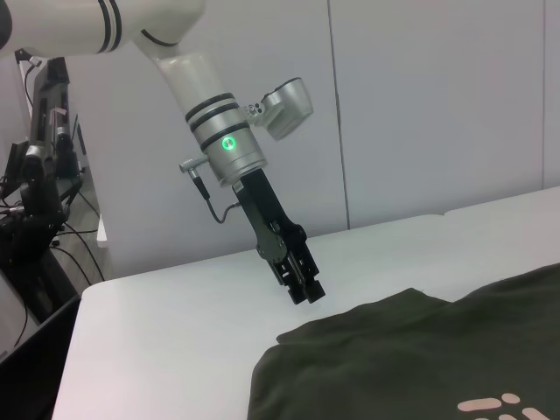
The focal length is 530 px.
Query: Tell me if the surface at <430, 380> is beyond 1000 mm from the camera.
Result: No.
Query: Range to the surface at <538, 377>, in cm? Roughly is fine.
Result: Close to 46 cm.
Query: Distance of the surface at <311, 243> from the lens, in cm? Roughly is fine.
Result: I'd estimate 87 cm.
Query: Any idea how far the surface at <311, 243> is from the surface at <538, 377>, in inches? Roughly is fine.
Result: ~18 in
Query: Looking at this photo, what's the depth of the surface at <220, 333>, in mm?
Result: Around 622 mm.
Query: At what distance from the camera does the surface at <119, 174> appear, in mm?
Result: Maybe 833 mm.
